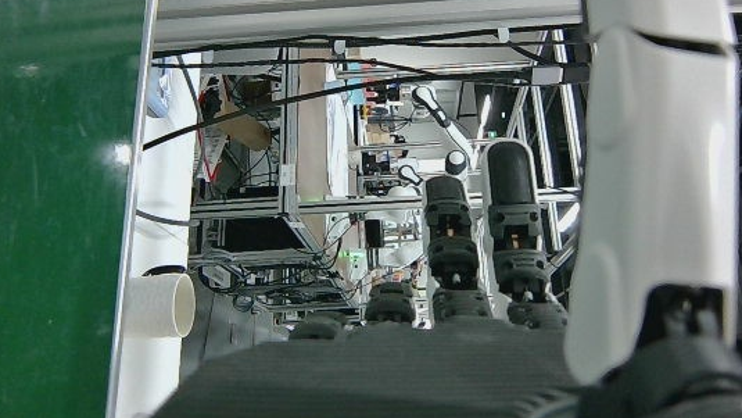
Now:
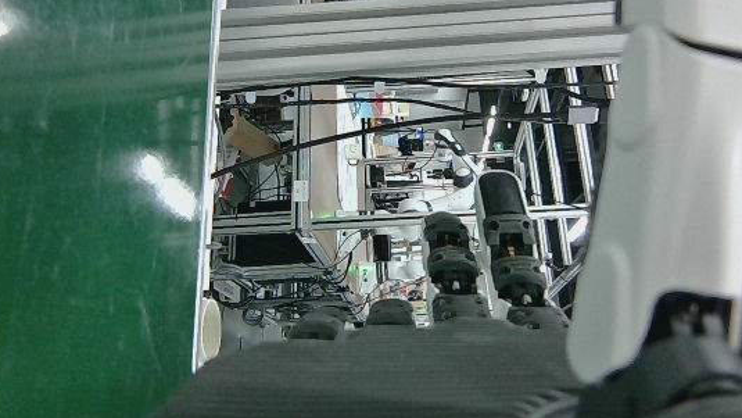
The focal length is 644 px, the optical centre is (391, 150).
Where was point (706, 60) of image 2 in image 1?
moved
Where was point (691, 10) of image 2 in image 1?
moved
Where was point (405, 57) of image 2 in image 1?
[366, 15]
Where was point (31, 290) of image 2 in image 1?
out of view
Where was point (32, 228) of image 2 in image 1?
out of view
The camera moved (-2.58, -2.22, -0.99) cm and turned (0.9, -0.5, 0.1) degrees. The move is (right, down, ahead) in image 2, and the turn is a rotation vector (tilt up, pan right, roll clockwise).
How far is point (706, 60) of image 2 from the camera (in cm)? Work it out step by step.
Same point in image 1: it moved, so can't triangulate
Depth ≈ 6.8 cm
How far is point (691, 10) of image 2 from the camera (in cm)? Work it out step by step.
Same point in image 1: it moved, so can't triangulate
Depth ≈ 7.0 cm
